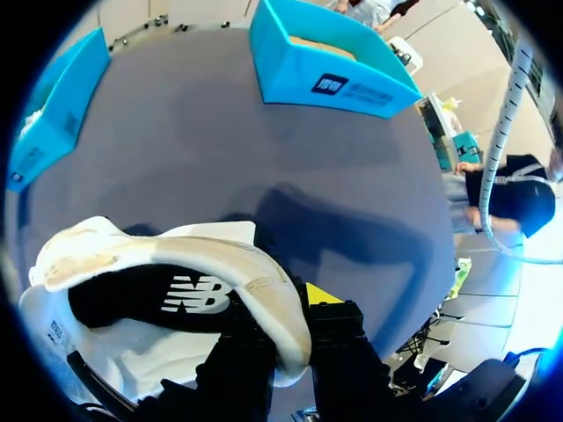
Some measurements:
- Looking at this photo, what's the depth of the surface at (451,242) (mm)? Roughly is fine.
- 529 millimeters
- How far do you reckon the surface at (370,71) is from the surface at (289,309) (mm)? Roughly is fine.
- 363 millimeters
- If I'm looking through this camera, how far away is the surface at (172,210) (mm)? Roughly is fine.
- 221 millimeters
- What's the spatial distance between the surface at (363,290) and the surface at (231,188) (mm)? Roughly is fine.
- 303 millimeters
